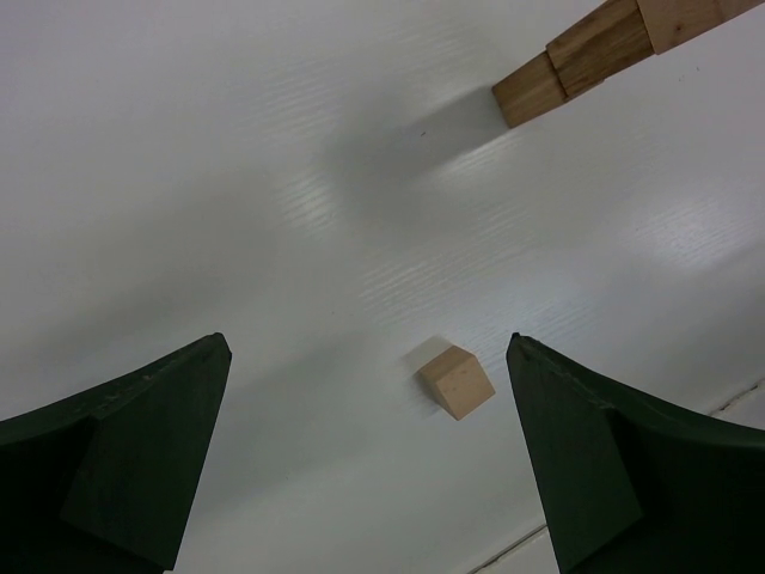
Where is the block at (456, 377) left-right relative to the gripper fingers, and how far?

From here, 4.8 centimetres right.

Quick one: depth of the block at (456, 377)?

Roughly 27.7 centimetres from the viewpoint.

